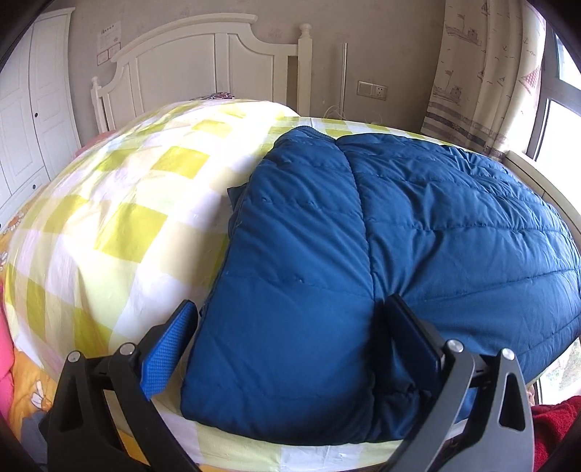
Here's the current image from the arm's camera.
**Question:** How far from the camera would you say the spot at x=148, y=189 is?
**Answer:** 18.7 centimetres

**Question:** Determine the distance from the spot at x=375, y=391 to the spot at x=453, y=252.
**Answer:** 9.3 centimetres

**Question:** How far is the spot at x=148, y=189 located from the spot at x=423, y=298?
**Answer:** 24.3 centimetres

**Question:** Determine whether the spot at x=453, y=252 or the spot at x=375, y=391 is closer to the camera.
**Answer:** The spot at x=375, y=391

**Question:** How far away from the viewer does the spot at x=423, y=298 sit?
**Answer:** 10.0 centimetres

**Question:** I'd like the distance from the camera to the spot at x=427, y=299.
**Answer:** 9.9 centimetres

**Question:** Need depth of the spot at x=163, y=176 from the camera.
**Answer:** 20.3 centimetres

